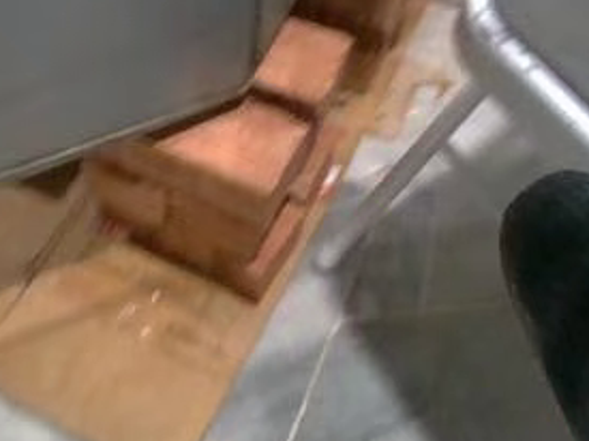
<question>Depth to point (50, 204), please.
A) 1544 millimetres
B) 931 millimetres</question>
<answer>B</answer>
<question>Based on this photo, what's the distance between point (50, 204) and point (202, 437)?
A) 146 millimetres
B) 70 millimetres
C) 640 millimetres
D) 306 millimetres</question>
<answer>D</answer>
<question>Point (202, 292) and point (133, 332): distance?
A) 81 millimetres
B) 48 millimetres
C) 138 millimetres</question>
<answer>A</answer>
